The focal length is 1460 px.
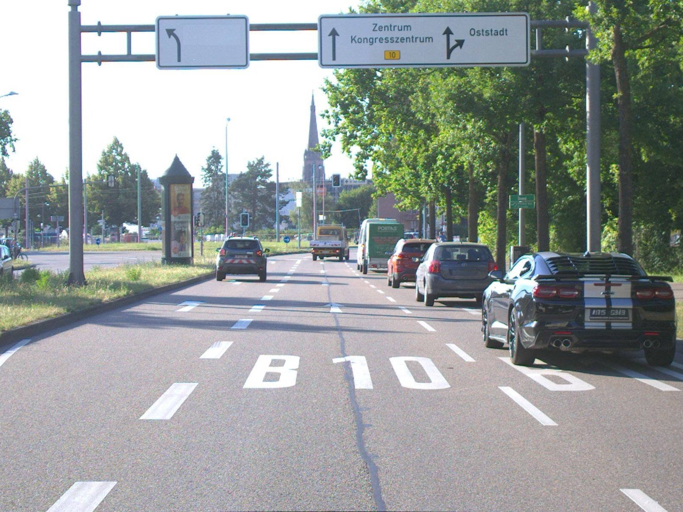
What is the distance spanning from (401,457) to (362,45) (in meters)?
25.3

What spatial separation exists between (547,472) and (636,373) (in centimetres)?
719

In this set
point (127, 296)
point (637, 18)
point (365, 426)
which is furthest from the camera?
point (127, 296)

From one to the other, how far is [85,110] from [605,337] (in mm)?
21294

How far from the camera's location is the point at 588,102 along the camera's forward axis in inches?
1573

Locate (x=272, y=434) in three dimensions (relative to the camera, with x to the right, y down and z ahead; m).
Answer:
(-0.53, 1.35, 11.14)

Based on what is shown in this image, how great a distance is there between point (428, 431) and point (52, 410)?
10.8 ft

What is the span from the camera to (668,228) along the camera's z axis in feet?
175

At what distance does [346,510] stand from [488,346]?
1240cm

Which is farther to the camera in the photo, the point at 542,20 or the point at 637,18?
the point at 542,20

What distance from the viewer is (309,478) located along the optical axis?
358 inches

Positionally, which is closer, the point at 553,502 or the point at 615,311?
the point at 553,502

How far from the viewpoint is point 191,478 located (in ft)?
29.9

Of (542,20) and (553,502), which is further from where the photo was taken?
(542,20)

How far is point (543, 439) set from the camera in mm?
10981

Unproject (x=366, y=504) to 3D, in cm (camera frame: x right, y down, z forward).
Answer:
(14, 140, 832)

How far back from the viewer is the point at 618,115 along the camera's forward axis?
1459 inches

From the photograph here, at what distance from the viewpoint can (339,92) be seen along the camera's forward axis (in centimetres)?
5859

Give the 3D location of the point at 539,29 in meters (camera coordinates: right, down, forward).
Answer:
(4.69, -5.32, 34.62)

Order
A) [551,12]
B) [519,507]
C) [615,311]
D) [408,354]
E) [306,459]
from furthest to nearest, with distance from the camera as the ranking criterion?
[551,12] → [408,354] → [615,311] → [306,459] → [519,507]

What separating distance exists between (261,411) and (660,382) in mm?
4883

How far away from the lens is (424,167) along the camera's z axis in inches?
2740

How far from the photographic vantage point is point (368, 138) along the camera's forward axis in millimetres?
58760
